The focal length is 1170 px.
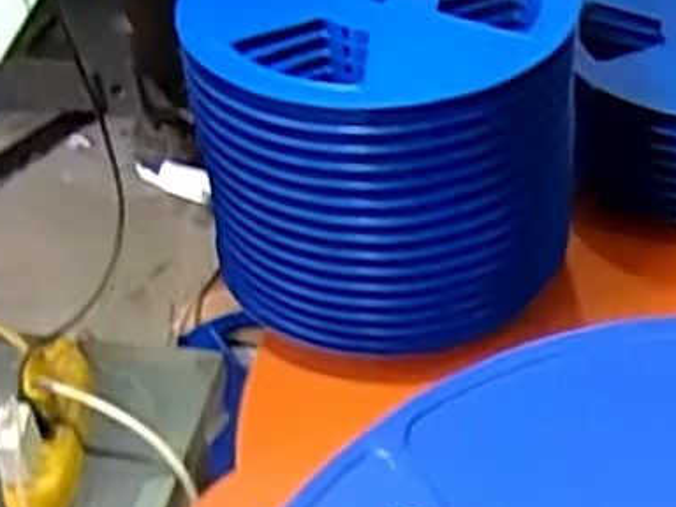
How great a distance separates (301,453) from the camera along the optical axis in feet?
3.212

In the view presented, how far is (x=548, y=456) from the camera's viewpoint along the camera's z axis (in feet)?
1.176

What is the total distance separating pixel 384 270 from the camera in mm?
958

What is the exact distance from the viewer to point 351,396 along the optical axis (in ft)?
3.338

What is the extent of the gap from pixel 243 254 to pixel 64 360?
233 mm

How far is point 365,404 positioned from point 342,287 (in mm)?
112

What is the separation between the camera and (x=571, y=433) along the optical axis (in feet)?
1.178

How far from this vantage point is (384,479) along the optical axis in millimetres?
376

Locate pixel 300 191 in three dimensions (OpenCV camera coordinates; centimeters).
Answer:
(-2.9, -4.9, 91.7)

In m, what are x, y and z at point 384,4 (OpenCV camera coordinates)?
(0.038, -0.204, 0.957)

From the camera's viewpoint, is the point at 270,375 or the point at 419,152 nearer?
the point at 419,152

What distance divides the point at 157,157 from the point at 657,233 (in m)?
1.146

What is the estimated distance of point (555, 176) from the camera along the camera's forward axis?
932 mm

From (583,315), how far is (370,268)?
267 millimetres

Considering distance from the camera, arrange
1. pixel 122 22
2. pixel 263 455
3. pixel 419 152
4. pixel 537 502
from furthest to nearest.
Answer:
pixel 122 22 → pixel 263 455 → pixel 419 152 → pixel 537 502

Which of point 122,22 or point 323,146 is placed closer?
point 323,146

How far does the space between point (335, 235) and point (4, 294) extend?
1258mm

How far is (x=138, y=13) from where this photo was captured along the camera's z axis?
6.540 feet

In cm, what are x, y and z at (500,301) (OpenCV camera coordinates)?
(14.0, 4.2, 99.9)

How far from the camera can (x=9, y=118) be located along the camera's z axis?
229.1 centimetres

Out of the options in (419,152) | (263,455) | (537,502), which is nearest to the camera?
(537,502)

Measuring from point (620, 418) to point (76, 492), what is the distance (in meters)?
0.736

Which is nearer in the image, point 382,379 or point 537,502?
point 537,502
